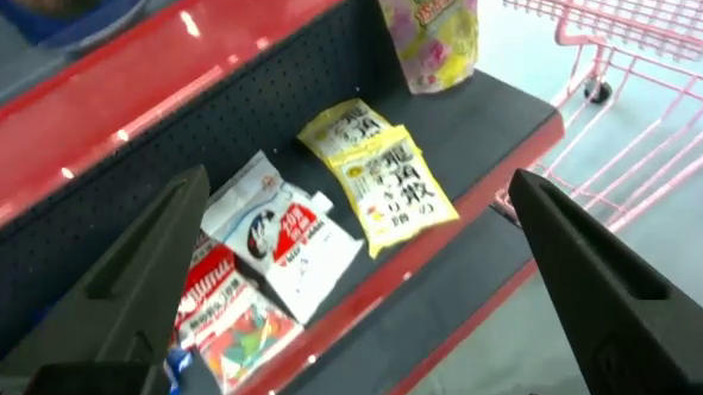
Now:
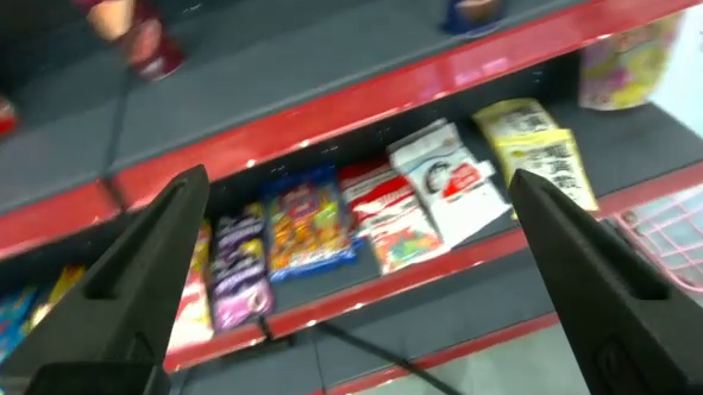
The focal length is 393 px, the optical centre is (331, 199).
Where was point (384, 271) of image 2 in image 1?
[225, 392]
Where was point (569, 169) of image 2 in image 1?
[415, 174]
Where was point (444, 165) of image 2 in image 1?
[268, 215]
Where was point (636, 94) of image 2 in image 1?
[460, 66]
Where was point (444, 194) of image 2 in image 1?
[277, 254]
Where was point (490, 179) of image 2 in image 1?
[328, 215]
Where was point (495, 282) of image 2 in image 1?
[393, 308]
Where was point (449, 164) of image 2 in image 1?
[273, 212]
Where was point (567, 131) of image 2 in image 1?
[402, 128]
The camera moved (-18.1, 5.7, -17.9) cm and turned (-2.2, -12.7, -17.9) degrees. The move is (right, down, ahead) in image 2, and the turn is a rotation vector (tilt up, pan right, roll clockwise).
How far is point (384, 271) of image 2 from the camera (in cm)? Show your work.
In image 1: (225, 392)
Lens distortion: small
Corrected for the turn = (225, 392) rotated by (2.2, 12.7, 17.9) degrees = (266, 339)
Parallax in x = 266 - 384 = -118 px
Pixels from centre = 266 - 331 = -65 px
Depth = (focal length × move right - pixels from centre × move ahead) / parallax = (393 × (-18.1) - (-65) × (-17.9)) / (-118) = (-7113.3 - 1163.5) / (-118) = -8276.8 / (-118) = 70.1 cm
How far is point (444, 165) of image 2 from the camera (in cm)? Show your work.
In image 1: (268, 215)
Lens distortion: small
Corrected for the turn = (268, 215) rotated by (2.2, 12.7, 17.9) degrees = (355, 194)
Parallax in x = 355 - 444 = -89 px
Pixels from centre = 355 - 331 = 24 px
Depth = (focal length × move right - pixels from centre × move ahead) / parallax = (393 × (-18.1) - 24 × (-17.9)) / (-89) = (-7113.3 - (-429.6)) / (-89) = -6683.7 / (-89) = 75.1 cm
